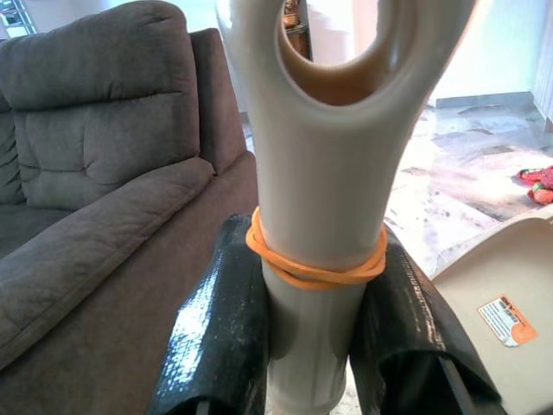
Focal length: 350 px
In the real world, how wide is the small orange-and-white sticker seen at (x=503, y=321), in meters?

0.051 meters.

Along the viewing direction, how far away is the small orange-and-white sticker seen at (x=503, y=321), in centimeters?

55.4 centimeters.

